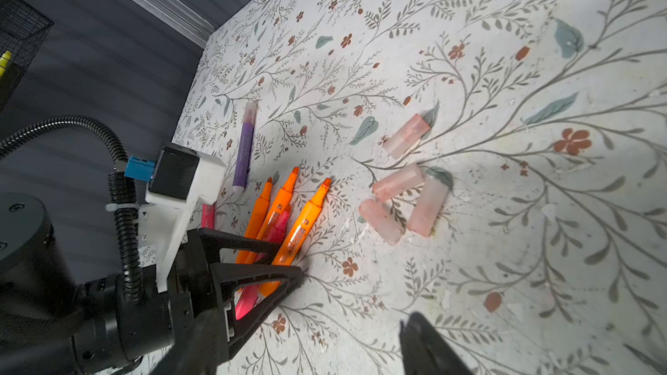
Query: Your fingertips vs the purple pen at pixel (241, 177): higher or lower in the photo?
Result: lower
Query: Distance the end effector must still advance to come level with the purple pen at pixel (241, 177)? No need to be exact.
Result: roughly 28 cm
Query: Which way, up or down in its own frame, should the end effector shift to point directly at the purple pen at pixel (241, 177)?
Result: down
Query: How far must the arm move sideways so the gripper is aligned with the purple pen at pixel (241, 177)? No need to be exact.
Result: left by 10 cm
